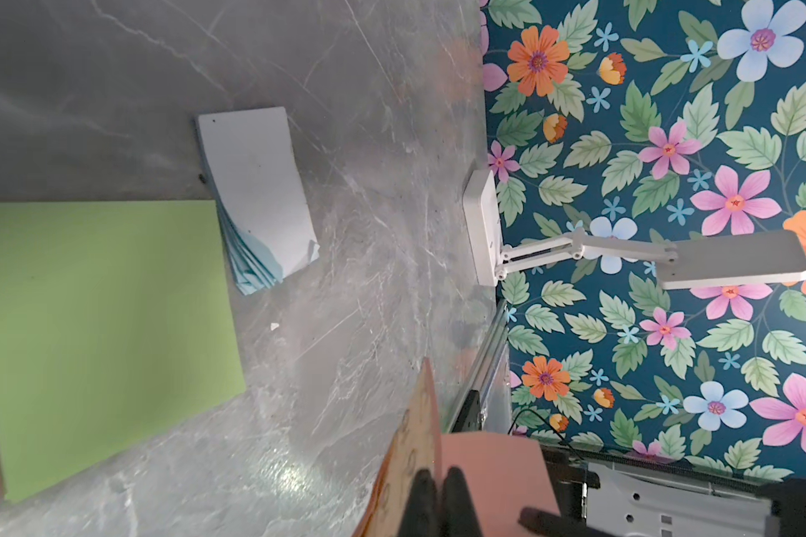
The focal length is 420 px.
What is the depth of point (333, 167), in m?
0.256
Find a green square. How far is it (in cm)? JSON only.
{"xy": [98, 281], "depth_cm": 13.6}
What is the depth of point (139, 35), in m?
0.146
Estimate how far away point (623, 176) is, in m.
0.620
